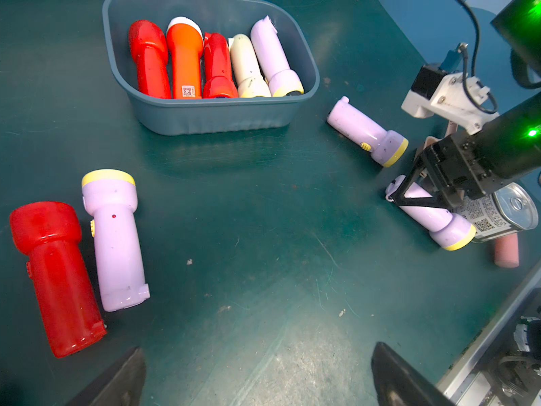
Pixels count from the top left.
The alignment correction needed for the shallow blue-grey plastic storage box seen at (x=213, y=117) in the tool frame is 50 mm left and 61 mm up.
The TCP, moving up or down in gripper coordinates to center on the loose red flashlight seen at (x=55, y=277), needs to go 35 mm down.
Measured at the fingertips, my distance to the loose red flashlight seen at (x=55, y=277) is 179 mm.
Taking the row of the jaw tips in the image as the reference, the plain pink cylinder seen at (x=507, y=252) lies above it.
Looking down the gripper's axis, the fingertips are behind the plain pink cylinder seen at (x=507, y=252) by 208 mm.
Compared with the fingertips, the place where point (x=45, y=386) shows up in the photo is lower.
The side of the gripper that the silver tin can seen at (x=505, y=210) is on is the right.
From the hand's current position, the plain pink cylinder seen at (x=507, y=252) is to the right.
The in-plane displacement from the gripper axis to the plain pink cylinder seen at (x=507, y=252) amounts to 366 mm right and 111 mm down.
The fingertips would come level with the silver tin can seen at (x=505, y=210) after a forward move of 205 mm.
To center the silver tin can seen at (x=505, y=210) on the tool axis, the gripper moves 327 mm right and 46 mm down.
